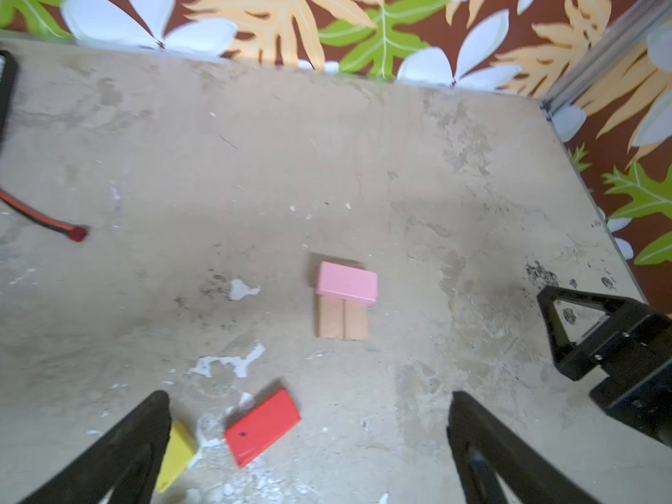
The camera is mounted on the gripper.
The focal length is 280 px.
Let's figure out how wide the pink block seen at (345, 282) is. Report lengths in m. Tell me briefly.
=> I'd put it at 0.032 m.
Tell me how long the pink block seen at (345, 282) is, end to end. Report lengths in m. Tell me briefly.
=> Roughly 0.061 m.
Tell me how far into the scene the pink block seen at (345, 282) sits, measured from the camera. Report lengths in m. Tell me briefly.
=> Somewhere near 0.285 m.
